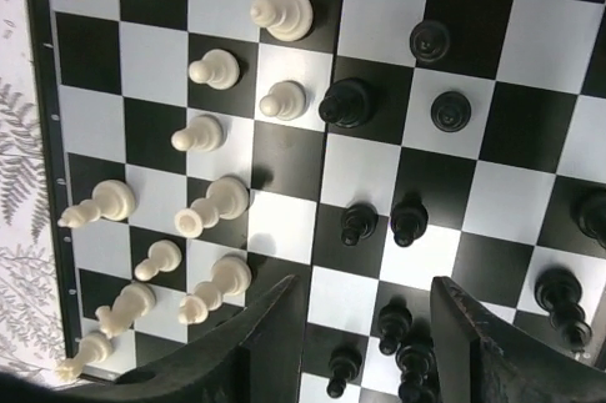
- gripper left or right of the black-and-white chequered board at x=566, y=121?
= left
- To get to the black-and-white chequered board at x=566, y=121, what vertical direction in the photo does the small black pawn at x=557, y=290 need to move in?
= up
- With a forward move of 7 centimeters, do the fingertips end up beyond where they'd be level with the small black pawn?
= yes
